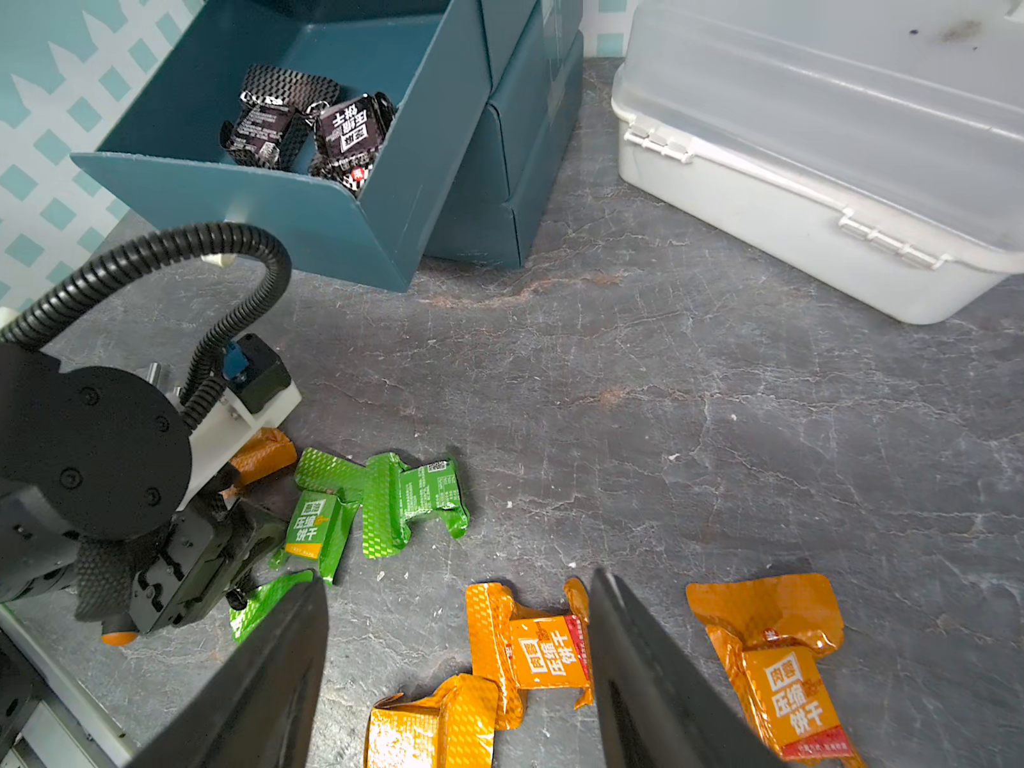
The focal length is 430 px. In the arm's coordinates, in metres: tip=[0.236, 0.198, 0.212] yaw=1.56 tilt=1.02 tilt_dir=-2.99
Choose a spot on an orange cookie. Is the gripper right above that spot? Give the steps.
Orange cookie: at (537, 651)
Where the gripper would land: (531, 635)
Error right in the image ≈ 0.002 m
Error up in the image ≈ -0.007 m
Image right, in the arm's axes = (cos(yaw), sin(yaw)) = (cos(1.56), sin(1.56)) = (0.011, 1.000)
Image up, in the arm's axes = (-sin(yaw), cos(yaw)) = (-1.000, 0.011)
Move = error right * image right + error up * image up = 0.002 * (0.011, 1.000) + (-0.007) * (-1.000, 0.011) = (0.007, 0.002) m
Goal = tip + move = (0.236, 0.198) + (0.007, 0.002) = (0.243, 0.200) m
Length of the move = sqrt(0.007^2 + 0.002^2) = 0.007 m
Lined up (within 0.02 m)? 0.007 < 0.02, so yes
